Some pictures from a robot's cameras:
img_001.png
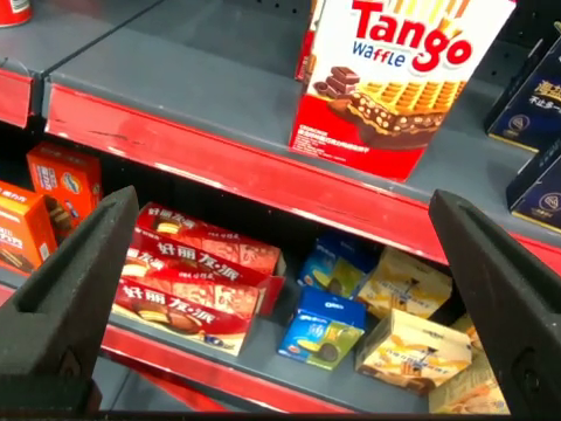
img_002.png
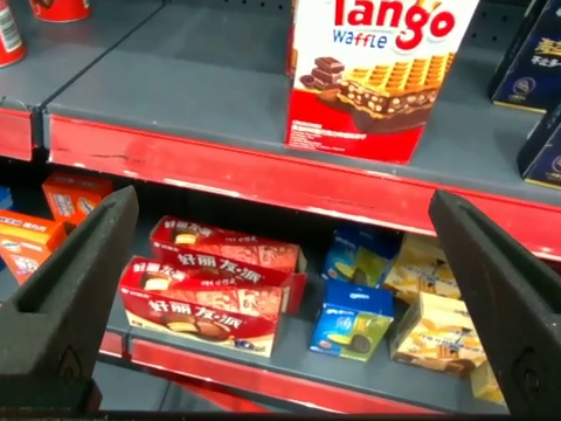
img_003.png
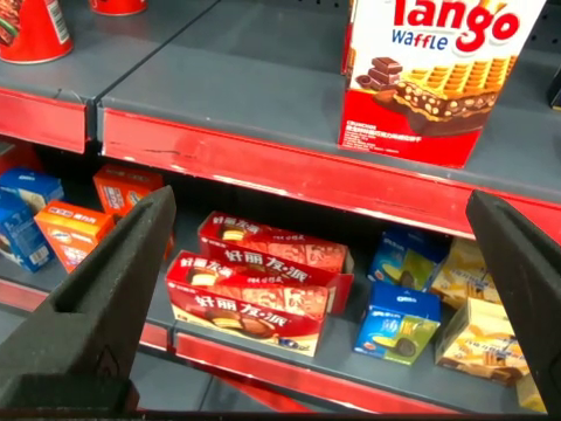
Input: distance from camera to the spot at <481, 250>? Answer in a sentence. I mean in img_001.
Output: Seen from the camera, the spot at <481, 250> lies at a depth of 99 millimeters.
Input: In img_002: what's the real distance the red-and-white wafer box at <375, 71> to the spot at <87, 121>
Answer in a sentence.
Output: Measured in 3D, the distance from the red-and-white wafer box at <375, 71> to the spot at <87, 121> is 224 millimeters.
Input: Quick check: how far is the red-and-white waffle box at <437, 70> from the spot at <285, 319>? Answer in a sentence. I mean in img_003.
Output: In the real scene, the red-and-white waffle box at <437, 70> and the spot at <285, 319> are separated by 411 millimeters, point to point.
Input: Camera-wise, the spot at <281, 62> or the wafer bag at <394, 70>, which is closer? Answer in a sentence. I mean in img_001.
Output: Looking at the spot at <281, 62> and the wafer bag at <394, 70>, what sits nearer the lens is the wafer bag at <394, 70>.
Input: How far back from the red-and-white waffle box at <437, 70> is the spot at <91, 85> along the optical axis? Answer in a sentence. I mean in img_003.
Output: Behind the red-and-white waffle box at <437, 70>, at a greater camera distance, sits the spot at <91, 85>, by 100 millimeters.
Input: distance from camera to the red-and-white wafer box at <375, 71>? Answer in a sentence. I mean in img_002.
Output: The estimated depth of the red-and-white wafer box at <375, 71> from the camera is 250 millimeters.
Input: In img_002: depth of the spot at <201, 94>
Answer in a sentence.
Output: The distance between the lens and the spot at <201, 94> is 341 millimeters.
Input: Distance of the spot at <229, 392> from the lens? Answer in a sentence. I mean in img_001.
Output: The spot at <229, 392> lies at roughly 639 millimeters from the camera.
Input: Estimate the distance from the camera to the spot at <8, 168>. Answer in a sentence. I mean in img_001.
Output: The camera sees the spot at <8, 168> at a depth of 657 millimeters.
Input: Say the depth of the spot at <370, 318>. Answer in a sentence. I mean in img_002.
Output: The camera sees the spot at <370, 318> at a depth of 566 millimeters.
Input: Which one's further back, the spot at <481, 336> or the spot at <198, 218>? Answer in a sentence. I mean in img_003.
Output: Of the spot at <481, 336> and the spot at <198, 218>, the camera is farther from the spot at <198, 218>.
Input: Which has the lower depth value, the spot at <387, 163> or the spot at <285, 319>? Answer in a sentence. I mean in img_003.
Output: The nearer to the camera, of the spot at <387, 163> and the spot at <285, 319>, is the spot at <387, 163>.
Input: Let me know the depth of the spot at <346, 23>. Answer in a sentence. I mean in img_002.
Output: In camera coordinates, the spot at <346, 23> has a depth of 231 millimeters.
